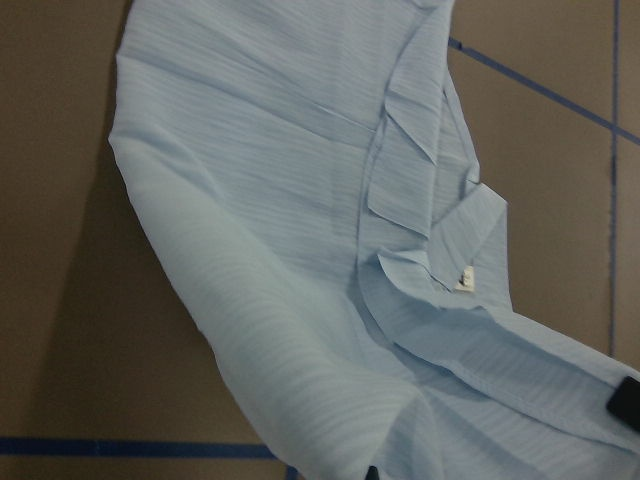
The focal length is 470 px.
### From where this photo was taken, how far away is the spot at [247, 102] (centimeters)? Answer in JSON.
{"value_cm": 34.6}

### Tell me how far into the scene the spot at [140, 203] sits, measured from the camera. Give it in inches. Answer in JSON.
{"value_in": 11.1}

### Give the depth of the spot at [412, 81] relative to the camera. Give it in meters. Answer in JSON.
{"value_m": 0.416}

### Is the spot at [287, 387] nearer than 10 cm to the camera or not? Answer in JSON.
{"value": false}

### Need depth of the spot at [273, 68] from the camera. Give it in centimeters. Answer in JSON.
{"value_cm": 35.9}

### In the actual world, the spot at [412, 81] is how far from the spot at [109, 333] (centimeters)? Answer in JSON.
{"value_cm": 31.9}

